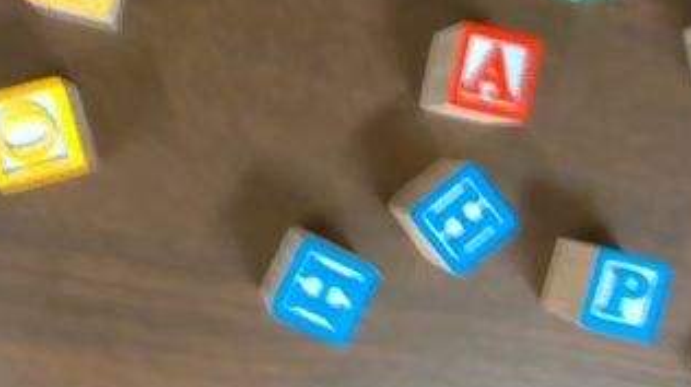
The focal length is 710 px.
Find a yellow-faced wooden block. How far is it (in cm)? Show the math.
Position in the image: (31, 116)
Endpoints: (21, 86), (47, 182)
Apparent span = sqrt((47 - 21)^2 + (182 - 86)^2) = 99 px
Actual span ≈ 3.2 cm
Distance from the camera = focal length * actual span / apparent span = 710 * 3.2 / 99 = 22.9 cm
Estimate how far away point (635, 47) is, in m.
0.288
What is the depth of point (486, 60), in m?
0.248
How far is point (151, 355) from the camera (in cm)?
27.3
